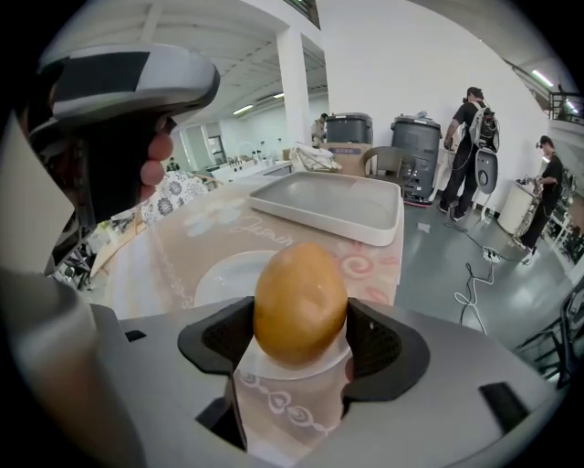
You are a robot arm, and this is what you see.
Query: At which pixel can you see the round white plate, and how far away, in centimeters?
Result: (224, 273), 14.6 centimeters
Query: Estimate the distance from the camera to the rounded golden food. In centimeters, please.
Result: 6.7 centimeters
